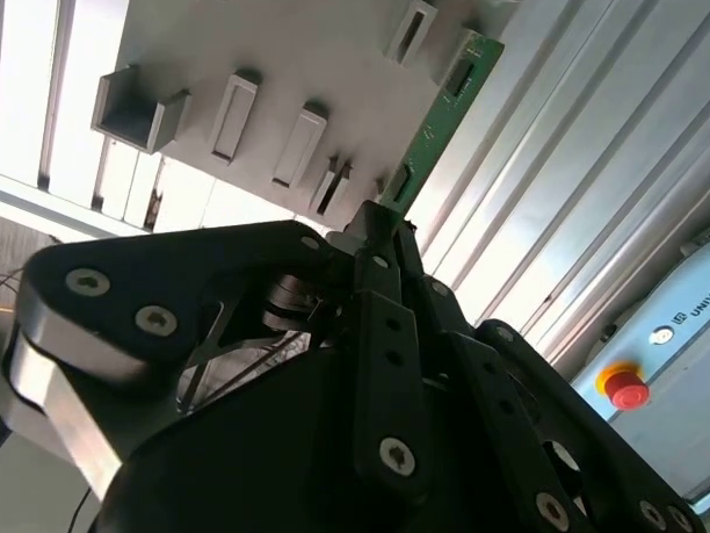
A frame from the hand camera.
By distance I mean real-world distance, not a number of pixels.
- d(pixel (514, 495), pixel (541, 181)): 12 inches
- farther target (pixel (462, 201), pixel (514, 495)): pixel (462, 201)
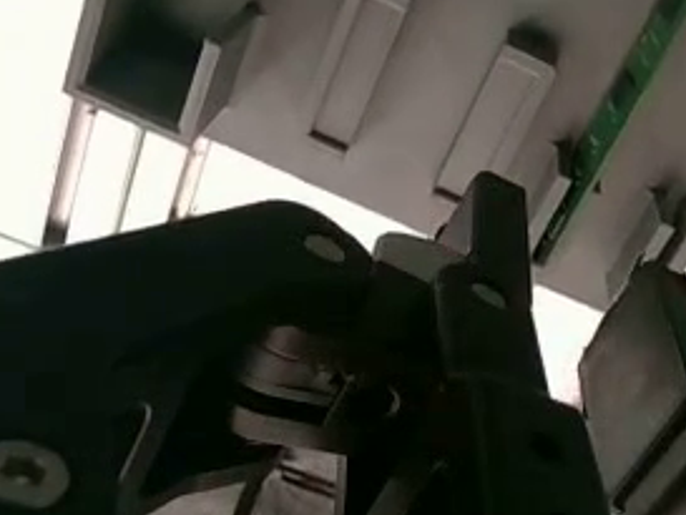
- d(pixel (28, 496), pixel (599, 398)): 4 inches
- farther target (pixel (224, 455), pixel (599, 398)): pixel (599, 398)
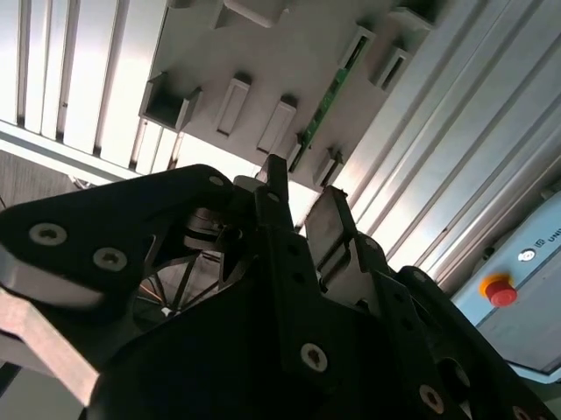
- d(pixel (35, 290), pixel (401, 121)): 13 inches
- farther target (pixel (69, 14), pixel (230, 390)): pixel (69, 14)
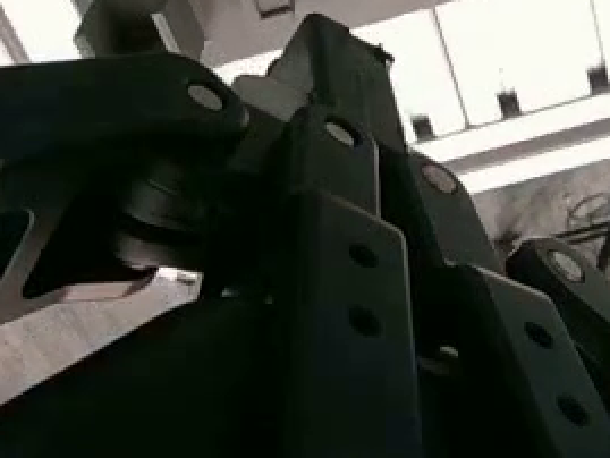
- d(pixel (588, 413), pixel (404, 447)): 1 inch
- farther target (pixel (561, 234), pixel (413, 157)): pixel (561, 234)
